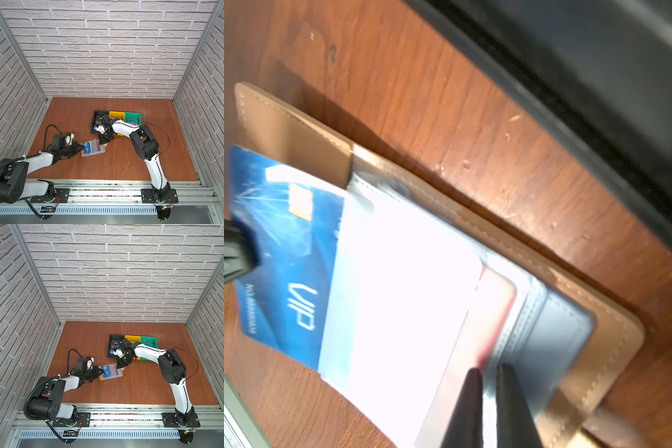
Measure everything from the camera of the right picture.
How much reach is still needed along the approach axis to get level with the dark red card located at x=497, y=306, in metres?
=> Approximately 0.008 metres.
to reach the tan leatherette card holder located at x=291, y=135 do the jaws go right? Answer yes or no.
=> no
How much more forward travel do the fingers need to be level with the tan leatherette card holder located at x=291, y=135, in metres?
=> The tan leatherette card holder located at x=291, y=135: 0.056 metres.
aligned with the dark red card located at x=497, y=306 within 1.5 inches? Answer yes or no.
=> yes
